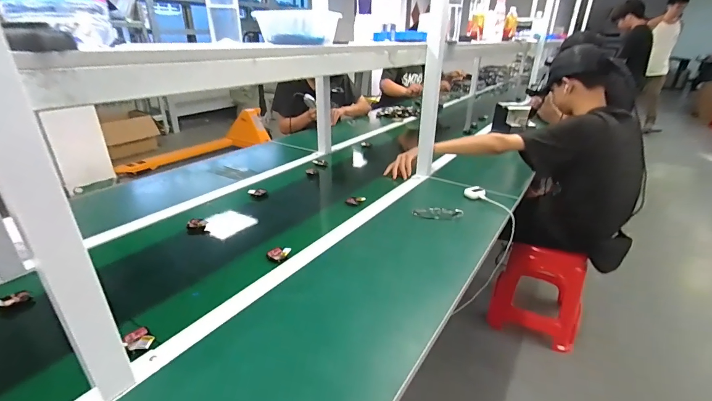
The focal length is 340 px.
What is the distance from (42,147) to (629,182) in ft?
4.617

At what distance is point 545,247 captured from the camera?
1.279 meters

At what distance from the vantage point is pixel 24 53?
0.323 metres

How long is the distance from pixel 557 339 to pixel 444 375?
1.735ft

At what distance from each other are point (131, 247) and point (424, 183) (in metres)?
0.801

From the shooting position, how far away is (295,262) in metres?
0.712

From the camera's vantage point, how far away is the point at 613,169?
1.114m

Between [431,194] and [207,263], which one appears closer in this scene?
[207,263]

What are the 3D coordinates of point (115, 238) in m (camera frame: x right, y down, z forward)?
(-0.548, 0.086, 0.786)

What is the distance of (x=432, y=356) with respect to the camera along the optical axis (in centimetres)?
107.3

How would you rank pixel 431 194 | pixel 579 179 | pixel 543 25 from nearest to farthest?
pixel 431 194, pixel 579 179, pixel 543 25

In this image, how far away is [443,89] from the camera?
2.344m

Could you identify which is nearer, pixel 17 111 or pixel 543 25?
pixel 17 111

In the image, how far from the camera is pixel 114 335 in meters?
0.424

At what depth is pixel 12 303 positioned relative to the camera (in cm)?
59.2

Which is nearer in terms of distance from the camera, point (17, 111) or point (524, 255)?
point (17, 111)

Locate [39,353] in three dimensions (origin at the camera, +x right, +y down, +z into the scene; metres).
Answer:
(-0.570, 0.276, 0.621)

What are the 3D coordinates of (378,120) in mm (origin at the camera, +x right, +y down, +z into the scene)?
(124, -440, 1899)

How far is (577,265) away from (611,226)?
0.177 metres

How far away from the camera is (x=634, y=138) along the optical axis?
3.513 feet

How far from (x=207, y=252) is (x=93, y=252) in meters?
0.229

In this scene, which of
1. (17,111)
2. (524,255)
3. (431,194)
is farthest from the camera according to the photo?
(524,255)

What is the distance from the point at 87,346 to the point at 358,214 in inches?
23.02
